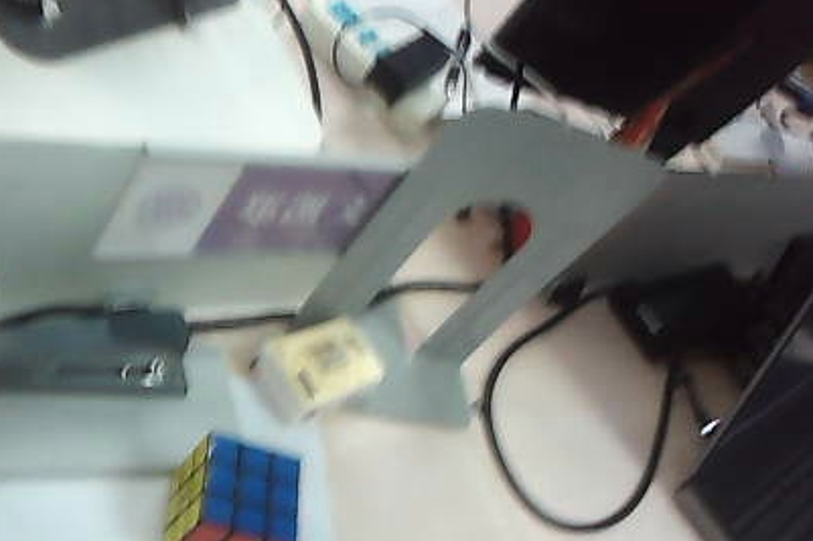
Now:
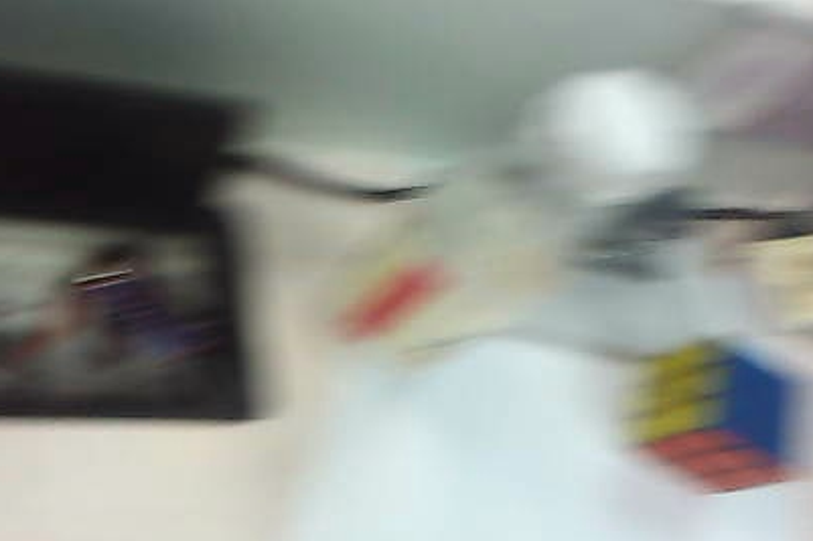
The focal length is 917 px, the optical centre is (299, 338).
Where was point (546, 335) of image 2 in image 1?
[68, 468]
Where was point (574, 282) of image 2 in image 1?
[94, 412]
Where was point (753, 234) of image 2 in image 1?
[265, 335]
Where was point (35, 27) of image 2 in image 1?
out of view
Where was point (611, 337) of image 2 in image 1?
[138, 455]
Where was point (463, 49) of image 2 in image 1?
out of view
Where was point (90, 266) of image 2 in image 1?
out of view
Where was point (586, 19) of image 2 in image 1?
out of view
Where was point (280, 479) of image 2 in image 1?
out of view
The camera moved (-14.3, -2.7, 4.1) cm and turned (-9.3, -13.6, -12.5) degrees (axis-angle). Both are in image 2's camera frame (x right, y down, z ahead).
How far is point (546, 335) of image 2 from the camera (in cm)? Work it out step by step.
Match in image 1: (68, 468)
Lens distortion: small
Without the rotation = (68, 468) rotated by (9.3, 13.6, 12.5) degrees = (284, 289)
Disparity in x = 284 - 546 = -262 px
Pixels from centre = 284 - 299 = -15 px
Depth = (focal length * move right - pixels from centre * move ahead) / disparity = (917 * (-14.3) - (-15) * 4.1) / (-262) = (-13113.1 - (-61.5)) / (-262) = -13051.6 / (-262) = 49.8 cm
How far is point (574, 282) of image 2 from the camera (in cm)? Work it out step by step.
Match in image 1: (94, 412)
Lens distortion: small
Without the rotation = (94, 412) rotated by (9.3, 13.6, 12.5) degrees = (319, 242)
Disparity in x = 319 - 574 = -255 px
Pixels from centre = 319 - 299 = 20 px
Depth = (focal length * move right - pixels from centre * move ahead) / disparity = (917 * (-14.3) - 20 * 4.1) / (-255) = (-13113.1 - 82) / (-255) = -13195.1 / (-255) = 51.7 cm
